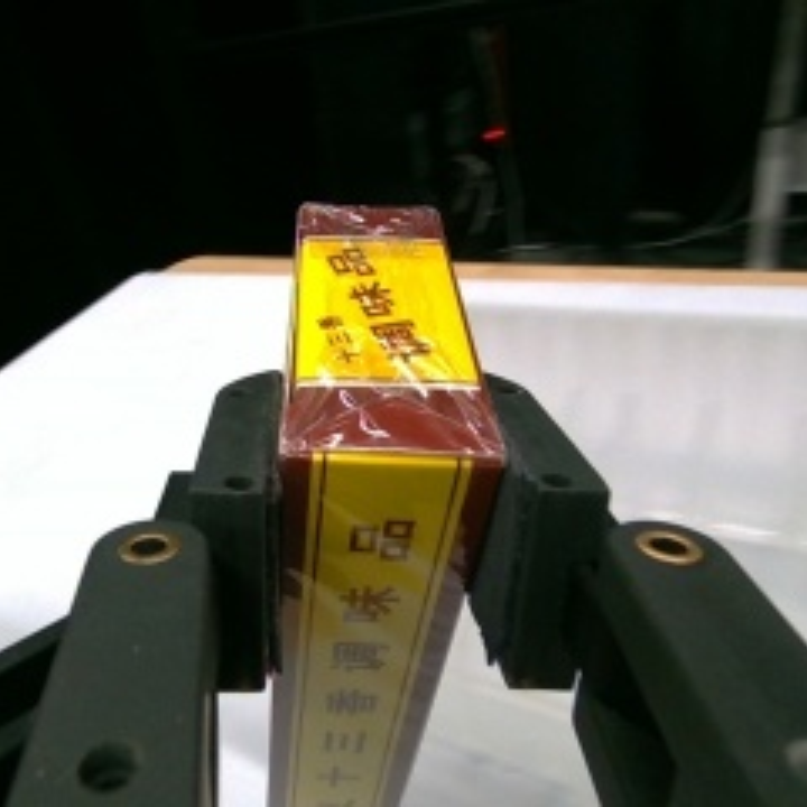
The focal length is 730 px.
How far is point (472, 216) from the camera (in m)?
2.003
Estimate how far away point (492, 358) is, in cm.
29.6
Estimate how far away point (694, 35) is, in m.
1.504
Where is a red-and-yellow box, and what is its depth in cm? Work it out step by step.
Pixel: (388, 448)
Edge pixels: (285, 505), (490, 511)
Apparent size = √((490 - 285)² + (511 - 505)²) = 205 px
Real size ≈ 2.2 cm
Depth = focal length · real size / apparent size = 730 · 2.2 / 205 = 7.8 cm
